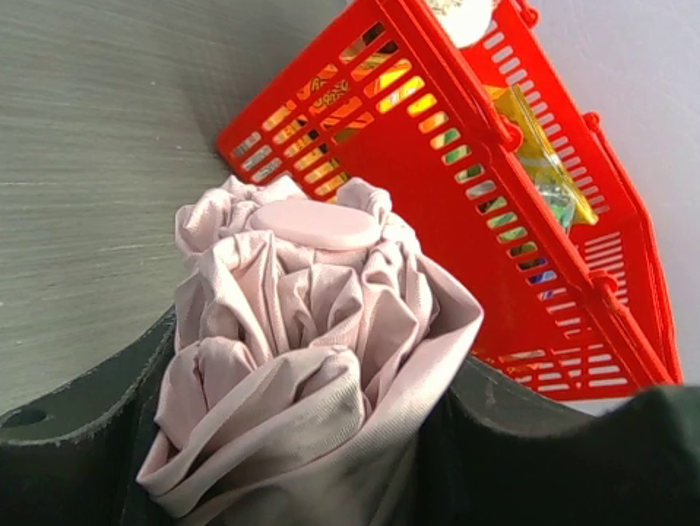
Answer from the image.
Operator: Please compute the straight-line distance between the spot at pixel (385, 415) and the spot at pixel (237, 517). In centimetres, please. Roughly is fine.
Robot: 3
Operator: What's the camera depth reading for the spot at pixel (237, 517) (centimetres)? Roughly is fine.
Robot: 9
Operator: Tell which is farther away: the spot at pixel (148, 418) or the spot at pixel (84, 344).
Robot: spot at pixel (84, 344)
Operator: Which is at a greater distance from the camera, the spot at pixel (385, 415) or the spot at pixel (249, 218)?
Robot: spot at pixel (249, 218)
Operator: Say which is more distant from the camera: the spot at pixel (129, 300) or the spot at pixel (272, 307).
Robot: spot at pixel (129, 300)
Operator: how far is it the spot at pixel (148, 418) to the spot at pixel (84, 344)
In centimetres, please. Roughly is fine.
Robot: 32
